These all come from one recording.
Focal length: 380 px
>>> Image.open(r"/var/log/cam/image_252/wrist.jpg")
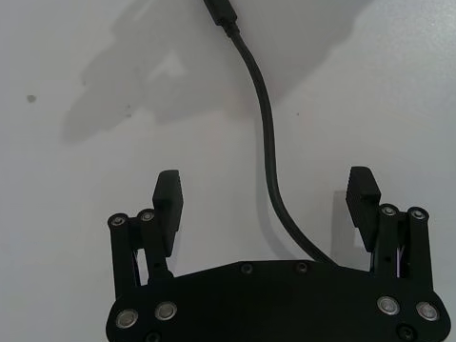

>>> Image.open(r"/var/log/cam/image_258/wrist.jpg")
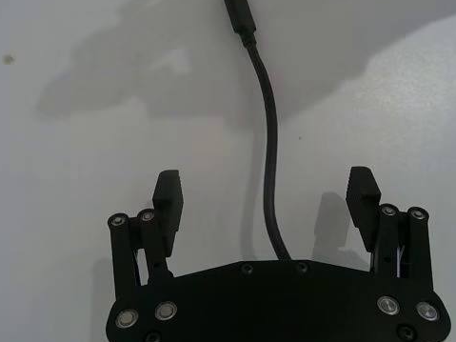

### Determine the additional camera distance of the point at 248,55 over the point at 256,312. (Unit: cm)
13.2

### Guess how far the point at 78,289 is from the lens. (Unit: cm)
20.2

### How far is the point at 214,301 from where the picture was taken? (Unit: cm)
10.8

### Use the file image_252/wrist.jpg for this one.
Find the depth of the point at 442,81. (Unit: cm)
21.1

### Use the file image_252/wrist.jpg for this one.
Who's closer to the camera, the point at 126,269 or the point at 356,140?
point at 126,269

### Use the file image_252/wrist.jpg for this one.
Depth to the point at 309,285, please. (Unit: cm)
11.0

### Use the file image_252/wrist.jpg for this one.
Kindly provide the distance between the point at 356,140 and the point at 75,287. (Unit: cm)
18.8

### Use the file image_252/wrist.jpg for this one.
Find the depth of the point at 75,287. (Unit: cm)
23.2

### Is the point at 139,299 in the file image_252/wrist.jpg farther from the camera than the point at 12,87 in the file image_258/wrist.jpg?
No.

